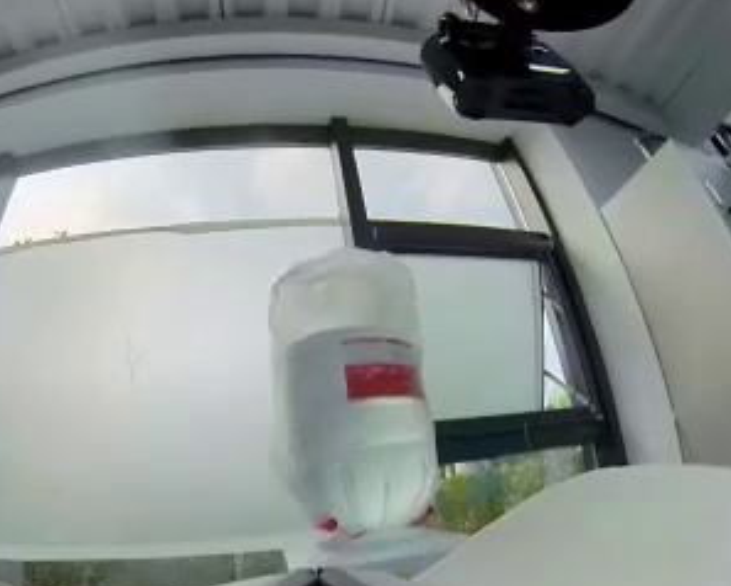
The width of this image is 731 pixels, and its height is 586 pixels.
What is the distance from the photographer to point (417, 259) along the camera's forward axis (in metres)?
1.586

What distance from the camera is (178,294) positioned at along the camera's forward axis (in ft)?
4.155

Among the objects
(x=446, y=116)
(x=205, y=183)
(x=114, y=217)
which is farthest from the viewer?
(x=446, y=116)

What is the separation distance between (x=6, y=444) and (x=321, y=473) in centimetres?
124.5

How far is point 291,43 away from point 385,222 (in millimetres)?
893

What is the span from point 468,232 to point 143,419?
1.461 metres

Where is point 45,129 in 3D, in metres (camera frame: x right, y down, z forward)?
(-1.450, -0.876, 1.380)

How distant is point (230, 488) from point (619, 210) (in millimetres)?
1709

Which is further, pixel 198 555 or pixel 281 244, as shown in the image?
pixel 281 244

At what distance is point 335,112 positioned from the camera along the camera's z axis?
1.763 metres

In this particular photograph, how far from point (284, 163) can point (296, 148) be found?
12.8cm

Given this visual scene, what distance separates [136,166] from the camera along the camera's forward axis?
1.581 m

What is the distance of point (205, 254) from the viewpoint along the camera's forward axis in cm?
137.2

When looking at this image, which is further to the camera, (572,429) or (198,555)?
(572,429)

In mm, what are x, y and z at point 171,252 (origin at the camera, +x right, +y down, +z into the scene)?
(-747, -185, 1348)

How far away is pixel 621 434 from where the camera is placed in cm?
124.2

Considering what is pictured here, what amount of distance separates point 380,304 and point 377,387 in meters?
0.142

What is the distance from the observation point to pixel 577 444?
126.8cm

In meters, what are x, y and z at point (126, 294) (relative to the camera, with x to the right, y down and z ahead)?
(-0.878, -0.030, 1.223)

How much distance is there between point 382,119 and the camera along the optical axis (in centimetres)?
184.2

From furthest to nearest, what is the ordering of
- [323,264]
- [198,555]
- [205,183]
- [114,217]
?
1. [205,183]
2. [114,217]
3. [198,555]
4. [323,264]

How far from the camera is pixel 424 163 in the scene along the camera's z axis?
193.7 centimetres
